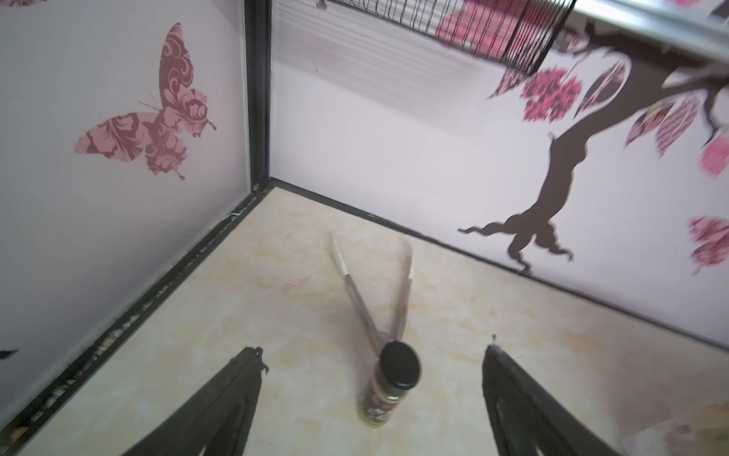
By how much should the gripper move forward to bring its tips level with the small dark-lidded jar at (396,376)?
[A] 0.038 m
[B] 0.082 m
B
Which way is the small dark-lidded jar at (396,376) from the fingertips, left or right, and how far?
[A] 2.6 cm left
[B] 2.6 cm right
B
